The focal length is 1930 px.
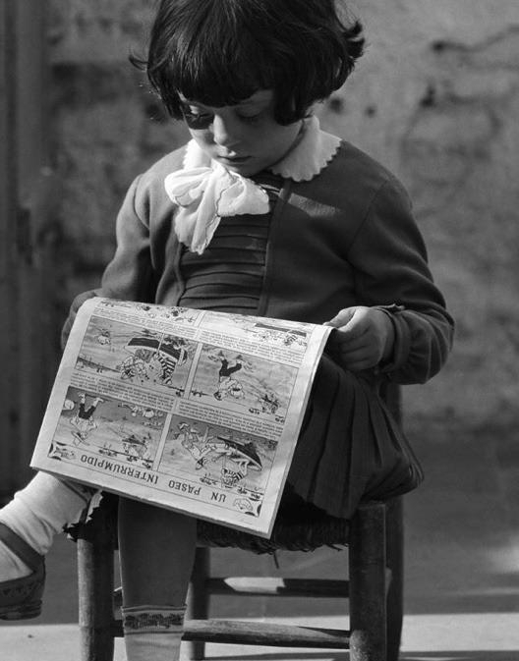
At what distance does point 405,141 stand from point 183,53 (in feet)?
7.30

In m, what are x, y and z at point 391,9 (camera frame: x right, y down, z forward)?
(0.35, -0.85, 5.09)

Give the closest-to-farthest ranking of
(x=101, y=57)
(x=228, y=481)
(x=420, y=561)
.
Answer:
(x=228, y=481) → (x=420, y=561) → (x=101, y=57)

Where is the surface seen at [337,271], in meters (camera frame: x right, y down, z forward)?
(0.13, -0.10, 3.19)

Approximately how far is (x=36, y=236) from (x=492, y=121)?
1281 mm

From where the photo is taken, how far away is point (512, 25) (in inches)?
201

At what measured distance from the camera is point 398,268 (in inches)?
124

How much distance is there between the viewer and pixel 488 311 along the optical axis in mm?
5255

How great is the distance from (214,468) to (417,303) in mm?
441

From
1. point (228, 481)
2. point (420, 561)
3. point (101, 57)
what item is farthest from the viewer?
point (101, 57)

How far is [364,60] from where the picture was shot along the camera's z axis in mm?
5119

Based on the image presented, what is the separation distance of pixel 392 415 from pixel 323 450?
257 millimetres

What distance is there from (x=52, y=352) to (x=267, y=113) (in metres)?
2.32

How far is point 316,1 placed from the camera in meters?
3.09

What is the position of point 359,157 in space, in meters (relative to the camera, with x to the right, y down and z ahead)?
(0.17, -0.29, 3.25)

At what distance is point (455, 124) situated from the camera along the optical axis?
203 inches

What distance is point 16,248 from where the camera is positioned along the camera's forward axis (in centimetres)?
450

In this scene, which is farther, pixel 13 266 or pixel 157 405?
pixel 13 266

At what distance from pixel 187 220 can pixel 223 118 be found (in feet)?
0.68

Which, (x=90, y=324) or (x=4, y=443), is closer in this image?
(x=90, y=324)

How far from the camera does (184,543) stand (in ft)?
10.2

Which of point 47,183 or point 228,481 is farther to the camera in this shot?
point 47,183

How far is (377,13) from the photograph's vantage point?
5097 mm
